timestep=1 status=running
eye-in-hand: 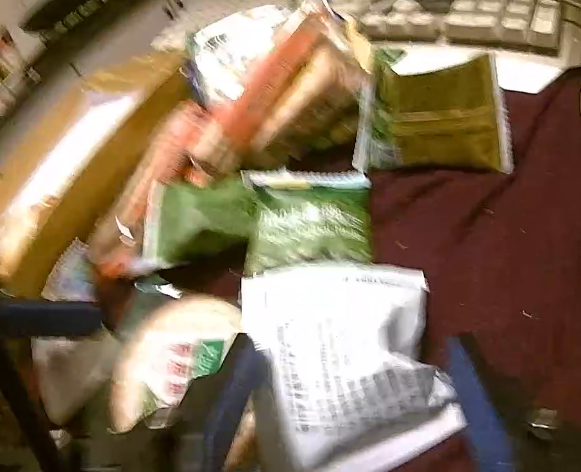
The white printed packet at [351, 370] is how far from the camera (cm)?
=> 10.9
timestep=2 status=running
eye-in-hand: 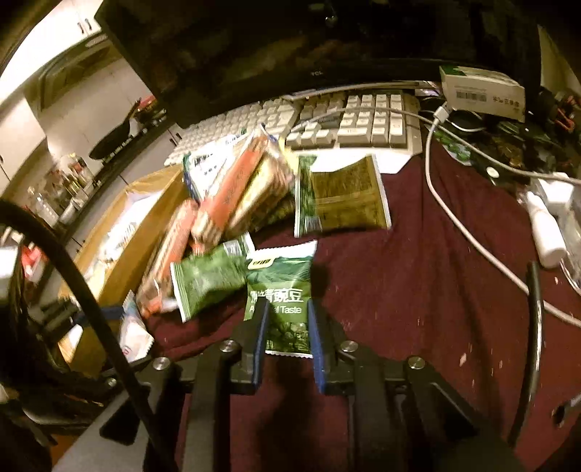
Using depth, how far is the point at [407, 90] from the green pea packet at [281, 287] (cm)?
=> 29.7
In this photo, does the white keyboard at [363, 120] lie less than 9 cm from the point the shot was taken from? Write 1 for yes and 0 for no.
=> 0
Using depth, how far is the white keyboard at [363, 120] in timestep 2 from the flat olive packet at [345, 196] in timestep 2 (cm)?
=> 12.3
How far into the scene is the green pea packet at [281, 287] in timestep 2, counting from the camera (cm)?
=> 12.3
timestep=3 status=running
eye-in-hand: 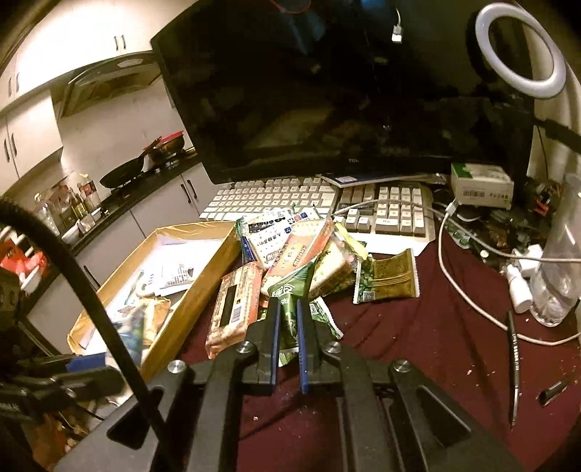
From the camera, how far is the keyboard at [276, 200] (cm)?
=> 39.6
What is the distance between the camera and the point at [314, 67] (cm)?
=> 27.0
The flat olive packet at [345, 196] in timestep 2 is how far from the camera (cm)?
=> 14.3
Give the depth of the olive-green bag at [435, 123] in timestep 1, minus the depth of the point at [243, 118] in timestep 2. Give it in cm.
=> -16.0
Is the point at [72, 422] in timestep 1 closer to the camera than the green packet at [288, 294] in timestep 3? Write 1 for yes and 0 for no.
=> 0
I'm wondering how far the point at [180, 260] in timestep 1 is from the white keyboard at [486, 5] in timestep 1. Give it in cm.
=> 23.1
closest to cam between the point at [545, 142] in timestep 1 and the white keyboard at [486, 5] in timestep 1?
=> point at [545, 142] in timestep 1
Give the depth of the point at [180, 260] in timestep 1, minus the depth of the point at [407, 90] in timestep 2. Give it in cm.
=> -4.7
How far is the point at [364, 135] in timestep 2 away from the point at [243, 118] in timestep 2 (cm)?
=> 21.1
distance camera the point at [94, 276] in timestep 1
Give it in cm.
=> 20.2
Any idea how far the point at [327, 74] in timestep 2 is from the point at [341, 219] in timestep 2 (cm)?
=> 24.5
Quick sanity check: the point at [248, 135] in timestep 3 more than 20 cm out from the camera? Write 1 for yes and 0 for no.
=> 1
